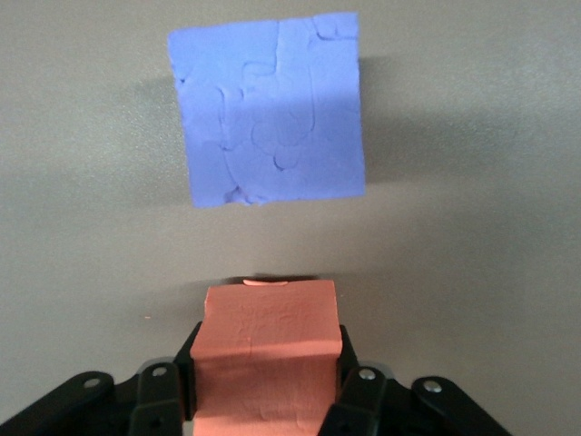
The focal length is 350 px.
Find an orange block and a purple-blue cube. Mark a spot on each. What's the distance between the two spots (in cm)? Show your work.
Orange block: at (265, 351), depth ≈ 12.4 cm
Purple-blue cube: at (267, 88), depth ≈ 11.0 cm
Gap across the image ≈ 8.7 cm
Depth gap = 12.4 − 11.0 = 1.4 cm
Straight-line distance = √(gap across the image² + depth gap²) = √(8.7² + 1.4²) = 8.8 cm
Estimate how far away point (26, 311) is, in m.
0.194
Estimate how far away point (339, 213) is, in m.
0.180
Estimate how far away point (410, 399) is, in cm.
11.0
